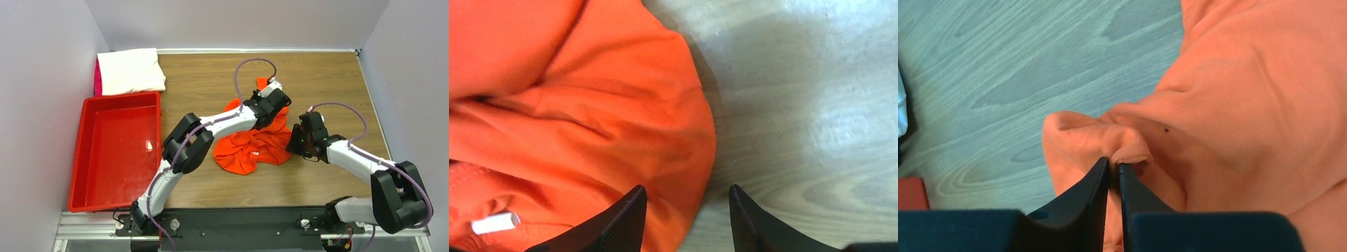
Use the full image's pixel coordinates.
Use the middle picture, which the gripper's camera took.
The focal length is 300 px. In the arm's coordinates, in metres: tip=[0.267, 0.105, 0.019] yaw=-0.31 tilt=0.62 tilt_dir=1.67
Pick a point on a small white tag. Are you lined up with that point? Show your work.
Small white tag: at (495, 223)
Spot straight below the gripper: (687, 190)
Gap right in the picture ~ -0.127 m
Gap up in the picture ~ -0.036 m
Picture right, in the arm's axes = (cos(yaw), sin(yaw)) = (cos(-0.31), sin(-0.31)) = (0.952, -0.305)
Picture up, in the arm's axes = (-sin(yaw), cos(yaw)) = (0.305, 0.952)
Move = gap right * picture right + gap up * picture up = -0.127 * (0.952, -0.305) + (-0.036) * (0.305, 0.952) = (-0.132, 0.004) m
New position = tip + move = (0.267, 0.105) + (-0.132, 0.004) = (0.135, 0.109) m
Length of the move = sqrt((-0.132)**2 + 0.004**2) = 0.132 m
Lined up (within 0.02 m)? 0.132 >= 0.02, so no
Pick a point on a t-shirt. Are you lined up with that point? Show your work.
T-shirt: at (566, 120)
Spot straight below the gripper: (687, 190)
Gap right in the picture ~ -0.056 m
Gap up in the picture ~ 0.036 m
Picture right, in the arm's axes = (cos(yaw), sin(yaw)) = (cos(-0.31), sin(-0.31)) = (0.952, -0.305)
Picture up, in the arm's axes = (-sin(yaw), cos(yaw)) = (0.305, 0.952)
Move = gap right * picture right + gap up * picture up = -0.056 * (0.952, -0.305) + 0.036 * (0.305, 0.952) = (-0.042, 0.051) m
New position = tip + move = (0.267, 0.105) + (-0.042, 0.051) = (0.225, 0.156) m
Length of the move = sqrt((-0.042)**2 + 0.051**2) = 0.066 m
Lined up (within 0.02 m)? 0.066 >= 0.02, so no
